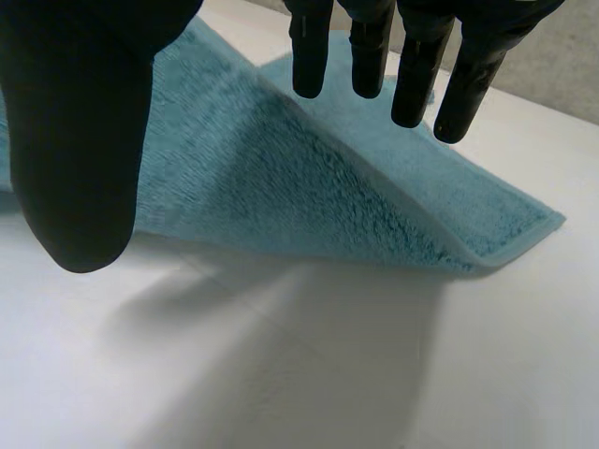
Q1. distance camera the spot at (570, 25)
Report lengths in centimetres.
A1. 46.5 cm

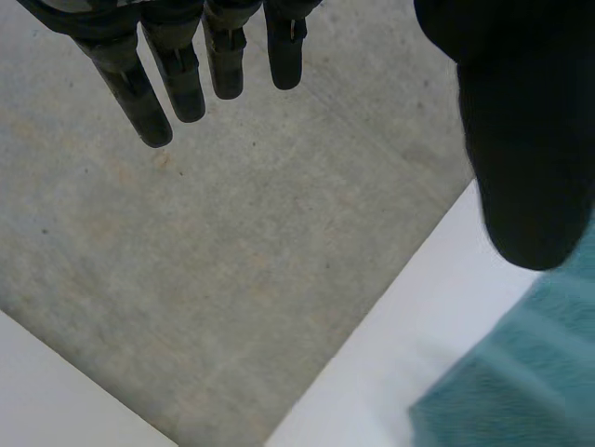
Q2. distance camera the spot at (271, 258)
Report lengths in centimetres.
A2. 58.2 cm

